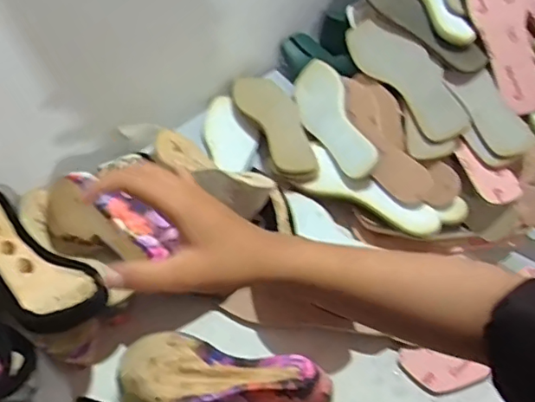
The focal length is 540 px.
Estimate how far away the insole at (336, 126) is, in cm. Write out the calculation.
Endpoints: (306, 65), (360, 178)
Physical size ≈ 18.6 cm
Size in pixels = √((360 - 306)² + (178 - 65)²) = 125 px
Distance = focal length × physical size / size in pixels = 540 × 18.6 / 125 = 80.4 cm
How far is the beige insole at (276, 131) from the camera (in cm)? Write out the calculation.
Endpoints: (248, 77), (310, 173)
Physical size ≈ 17.1 cm
Size in pixels = √((310 - 248)² + (173 - 77)²) = 114 px
Distance = focal length × physical size / size in pixels = 540 × 17.1 / 114 = 81.0 cm
